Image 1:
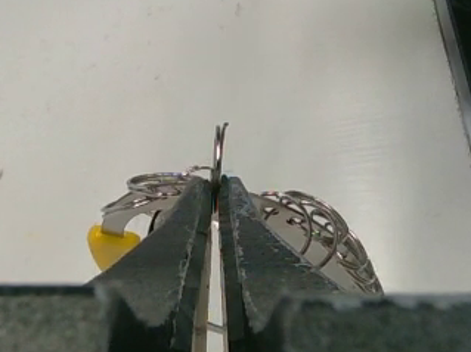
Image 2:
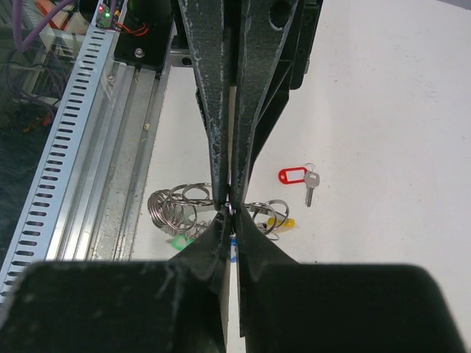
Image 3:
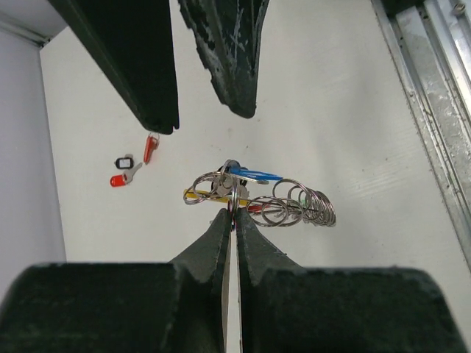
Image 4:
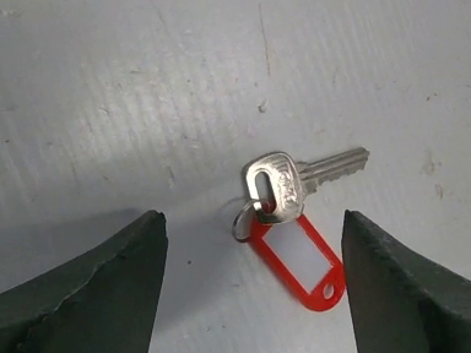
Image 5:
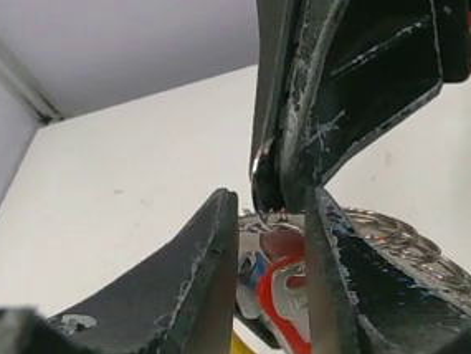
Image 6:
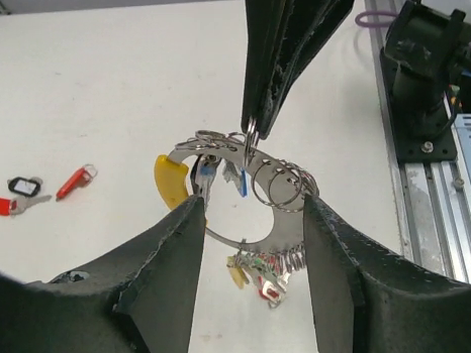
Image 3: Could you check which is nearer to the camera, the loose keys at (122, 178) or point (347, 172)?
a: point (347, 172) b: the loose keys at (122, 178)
a
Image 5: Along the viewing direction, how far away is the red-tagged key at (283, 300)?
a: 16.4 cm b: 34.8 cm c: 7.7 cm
a
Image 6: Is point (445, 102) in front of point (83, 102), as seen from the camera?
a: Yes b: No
a
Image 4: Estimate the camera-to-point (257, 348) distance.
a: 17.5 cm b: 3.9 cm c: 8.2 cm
a
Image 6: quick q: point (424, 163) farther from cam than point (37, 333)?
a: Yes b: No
a
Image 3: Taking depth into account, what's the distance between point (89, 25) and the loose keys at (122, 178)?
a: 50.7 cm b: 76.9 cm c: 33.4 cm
a
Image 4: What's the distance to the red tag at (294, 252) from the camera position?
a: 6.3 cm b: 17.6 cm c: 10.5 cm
b
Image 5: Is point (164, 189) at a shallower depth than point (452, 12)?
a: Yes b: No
b
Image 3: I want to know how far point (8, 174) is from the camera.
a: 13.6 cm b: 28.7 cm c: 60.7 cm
c
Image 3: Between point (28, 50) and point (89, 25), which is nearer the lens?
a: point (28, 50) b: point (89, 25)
b
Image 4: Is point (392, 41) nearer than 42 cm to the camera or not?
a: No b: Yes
b
